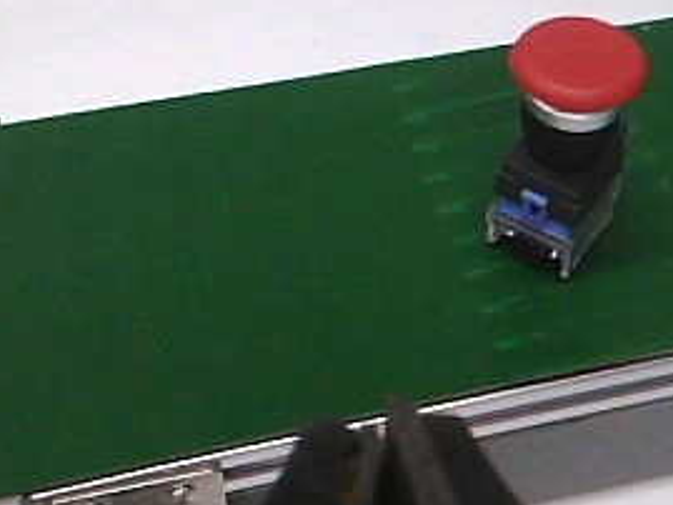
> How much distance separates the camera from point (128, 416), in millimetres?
Looks like 357 mm.
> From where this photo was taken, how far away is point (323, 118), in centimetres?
The depth is 43.9 cm.
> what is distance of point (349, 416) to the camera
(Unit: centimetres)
It's 35.6 cm away.
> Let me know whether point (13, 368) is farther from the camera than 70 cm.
Nope.
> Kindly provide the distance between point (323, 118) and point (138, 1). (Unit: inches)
roughly 7.6 in
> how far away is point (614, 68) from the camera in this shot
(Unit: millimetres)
About 342 mm.
